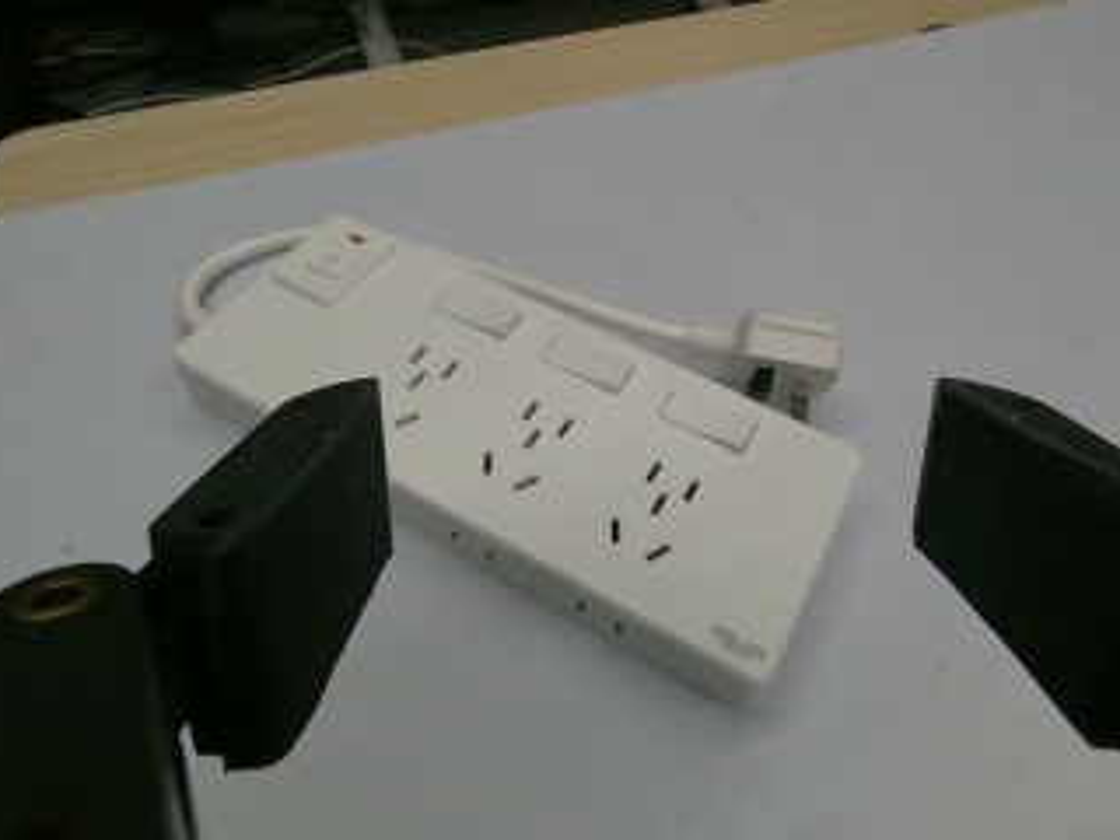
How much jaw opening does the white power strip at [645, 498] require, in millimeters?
88 millimeters or so.
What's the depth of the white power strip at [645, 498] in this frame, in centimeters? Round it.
The depth is 23 centimeters.
